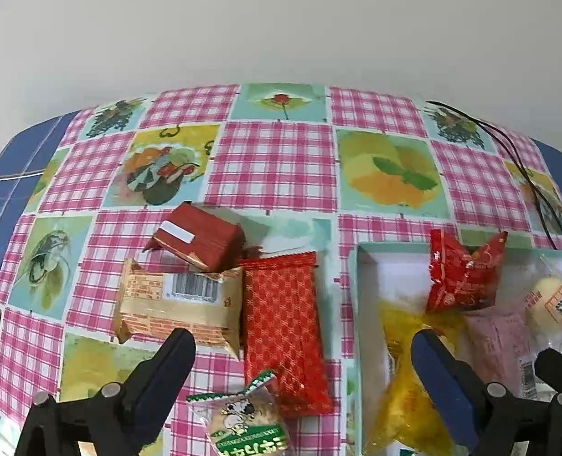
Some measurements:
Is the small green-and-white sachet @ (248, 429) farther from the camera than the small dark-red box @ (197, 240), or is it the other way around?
the small dark-red box

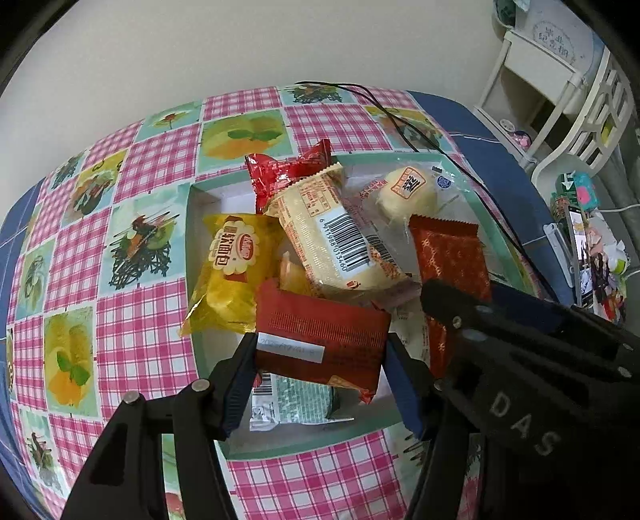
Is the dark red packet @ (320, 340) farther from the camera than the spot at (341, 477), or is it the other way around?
the spot at (341, 477)

